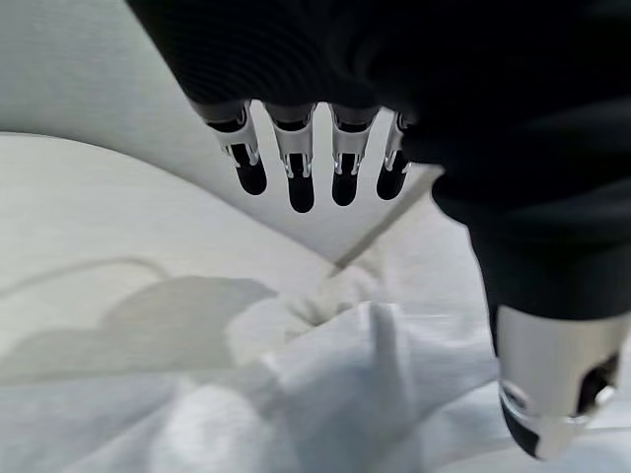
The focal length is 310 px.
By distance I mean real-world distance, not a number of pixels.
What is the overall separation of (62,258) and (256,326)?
0.452 feet

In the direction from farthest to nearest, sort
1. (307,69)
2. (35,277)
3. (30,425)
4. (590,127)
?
(35,277) → (30,425) → (307,69) → (590,127)

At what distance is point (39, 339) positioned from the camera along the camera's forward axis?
169 millimetres

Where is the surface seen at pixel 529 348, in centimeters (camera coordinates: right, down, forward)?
(4.2, 1.9, 6.3)

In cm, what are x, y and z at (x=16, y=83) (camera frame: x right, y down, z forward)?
(-27.6, -15.5, 27.4)

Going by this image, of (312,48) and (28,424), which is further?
(28,424)

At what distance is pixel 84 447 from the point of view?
13.4cm

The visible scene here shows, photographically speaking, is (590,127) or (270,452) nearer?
(590,127)

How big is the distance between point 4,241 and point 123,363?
11.4 centimetres

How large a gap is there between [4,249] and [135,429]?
15.1 cm

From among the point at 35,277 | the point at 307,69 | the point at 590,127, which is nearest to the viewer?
the point at 590,127

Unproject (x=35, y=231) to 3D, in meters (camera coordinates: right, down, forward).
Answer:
(-0.197, -0.016, 0.211)

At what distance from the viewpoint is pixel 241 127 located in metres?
0.129

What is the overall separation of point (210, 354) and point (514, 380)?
0.599 ft

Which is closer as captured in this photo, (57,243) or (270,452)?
(270,452)

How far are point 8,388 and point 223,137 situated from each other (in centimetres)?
15.7

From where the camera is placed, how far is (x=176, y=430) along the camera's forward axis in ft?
0.458

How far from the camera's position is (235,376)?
0.540 feet

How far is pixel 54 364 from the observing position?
0.536ft

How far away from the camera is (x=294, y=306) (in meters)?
0.276

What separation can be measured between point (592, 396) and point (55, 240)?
0.936ft

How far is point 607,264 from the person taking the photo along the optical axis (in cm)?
4.8

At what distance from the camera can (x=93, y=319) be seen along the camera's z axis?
0.619 feet
